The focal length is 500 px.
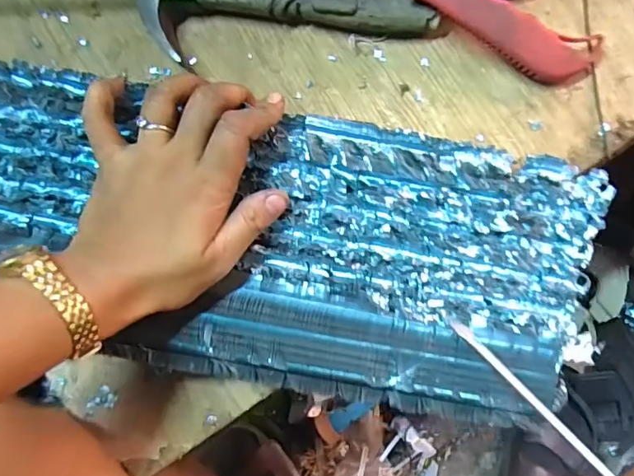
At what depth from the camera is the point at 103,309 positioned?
0.279m

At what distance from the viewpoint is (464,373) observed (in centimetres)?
29.3

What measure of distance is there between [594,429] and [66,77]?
0.611 meters

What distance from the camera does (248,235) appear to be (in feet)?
1.002

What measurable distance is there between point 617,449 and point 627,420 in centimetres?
4.6

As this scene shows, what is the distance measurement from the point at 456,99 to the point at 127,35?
0.233 m

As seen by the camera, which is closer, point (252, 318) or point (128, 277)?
point (128, 277)

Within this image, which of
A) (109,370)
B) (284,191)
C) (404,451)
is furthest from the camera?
(404,451)

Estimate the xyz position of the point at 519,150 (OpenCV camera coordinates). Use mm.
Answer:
(134, -57, 319)

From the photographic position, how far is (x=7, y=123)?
35.3 centimetres

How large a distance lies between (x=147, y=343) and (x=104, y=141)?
121 millimetres

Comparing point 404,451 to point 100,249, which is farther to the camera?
point 404,451

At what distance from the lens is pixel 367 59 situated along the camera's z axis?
0.350 m

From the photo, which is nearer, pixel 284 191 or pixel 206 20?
pixel 284 191

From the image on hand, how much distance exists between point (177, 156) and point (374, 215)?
117mm

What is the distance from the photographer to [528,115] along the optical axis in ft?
1.051

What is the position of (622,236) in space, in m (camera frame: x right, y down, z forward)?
(0.343, -0.003, 0.517)

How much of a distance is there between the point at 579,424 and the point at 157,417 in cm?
46.7

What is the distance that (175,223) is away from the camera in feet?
0.963

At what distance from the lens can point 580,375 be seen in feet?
1.776

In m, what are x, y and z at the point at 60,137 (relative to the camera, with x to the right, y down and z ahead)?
(-0.150, -0.057, 0.342)

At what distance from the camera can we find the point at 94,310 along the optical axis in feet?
0.906

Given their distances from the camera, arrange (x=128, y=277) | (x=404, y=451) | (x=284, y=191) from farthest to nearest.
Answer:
(x=404, y=451)
(x=284, y=191)
(x=128, y=277)
